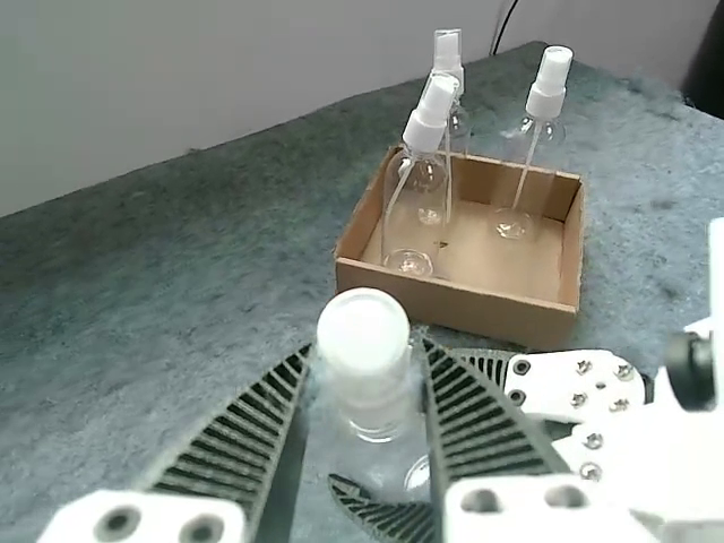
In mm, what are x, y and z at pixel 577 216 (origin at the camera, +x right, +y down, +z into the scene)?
(160, -38, 380)

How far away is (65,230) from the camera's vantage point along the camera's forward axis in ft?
1.458

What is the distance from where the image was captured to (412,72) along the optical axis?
626mm

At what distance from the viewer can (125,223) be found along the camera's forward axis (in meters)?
0.447

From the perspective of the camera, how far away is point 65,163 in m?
0.451

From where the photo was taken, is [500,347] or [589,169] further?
[589,169]

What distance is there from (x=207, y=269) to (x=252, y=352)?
94 millimetres

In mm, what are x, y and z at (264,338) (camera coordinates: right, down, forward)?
(-66, 48, 349)

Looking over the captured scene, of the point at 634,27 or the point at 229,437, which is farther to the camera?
the point at 634,27

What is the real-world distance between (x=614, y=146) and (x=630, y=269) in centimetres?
17.4

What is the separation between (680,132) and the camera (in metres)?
0.506

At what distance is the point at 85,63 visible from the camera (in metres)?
0.420

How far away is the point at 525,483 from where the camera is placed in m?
0.077

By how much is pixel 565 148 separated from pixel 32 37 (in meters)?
0.464

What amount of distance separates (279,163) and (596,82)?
381mm

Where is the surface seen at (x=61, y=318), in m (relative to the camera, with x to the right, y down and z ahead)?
(-0.217, 0.036, 0.373)

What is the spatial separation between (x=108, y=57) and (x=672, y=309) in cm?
47.5

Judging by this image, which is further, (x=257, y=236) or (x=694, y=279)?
(x=257, y=236)

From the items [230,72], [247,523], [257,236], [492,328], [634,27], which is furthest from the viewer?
[634,27]

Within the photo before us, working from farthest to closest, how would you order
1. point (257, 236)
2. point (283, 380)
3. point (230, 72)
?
point (230, 72)
point (257, 236)
point (283, 380)

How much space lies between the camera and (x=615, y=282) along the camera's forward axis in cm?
36.8

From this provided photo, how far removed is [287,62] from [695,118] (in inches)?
16.66

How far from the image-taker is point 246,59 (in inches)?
19.83
